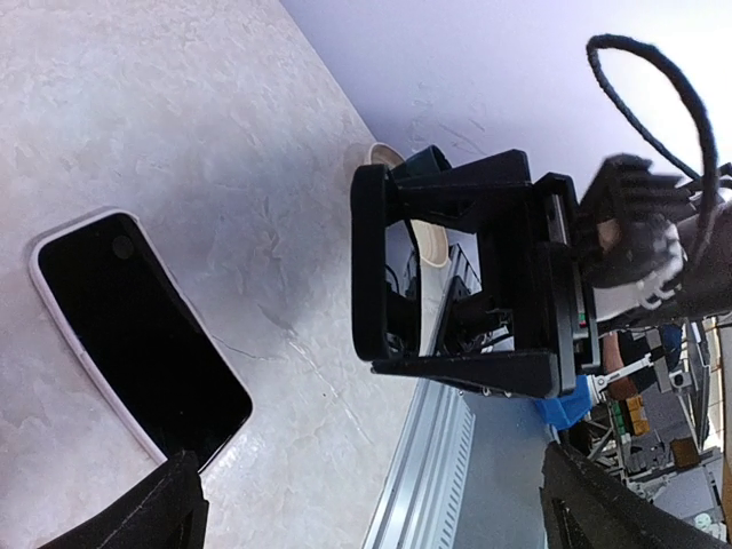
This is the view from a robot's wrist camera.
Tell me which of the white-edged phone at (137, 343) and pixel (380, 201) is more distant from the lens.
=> The white-edged phone at (137, 343)
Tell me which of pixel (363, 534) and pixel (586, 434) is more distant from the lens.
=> Pixel (586, 434)
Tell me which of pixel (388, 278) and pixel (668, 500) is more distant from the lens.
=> Pixel (668, 500)
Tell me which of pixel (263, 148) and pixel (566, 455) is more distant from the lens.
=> Pixel (263, 148)
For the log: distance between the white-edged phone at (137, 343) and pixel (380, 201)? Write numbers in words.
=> Fifteen centimetres
